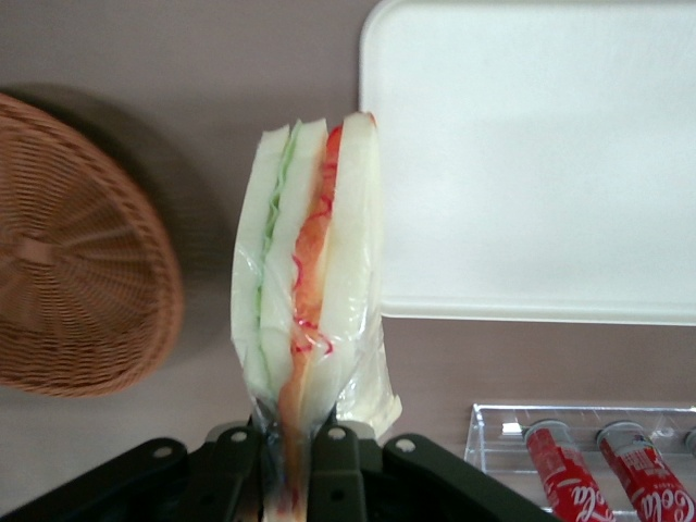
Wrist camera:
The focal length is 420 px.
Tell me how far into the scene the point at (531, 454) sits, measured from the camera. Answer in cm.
47.8
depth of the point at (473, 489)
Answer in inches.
3.7
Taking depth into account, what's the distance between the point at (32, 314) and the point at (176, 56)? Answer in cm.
30.4
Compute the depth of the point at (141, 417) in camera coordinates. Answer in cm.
51.1
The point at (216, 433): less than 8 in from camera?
yep
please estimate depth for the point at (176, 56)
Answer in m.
0.319
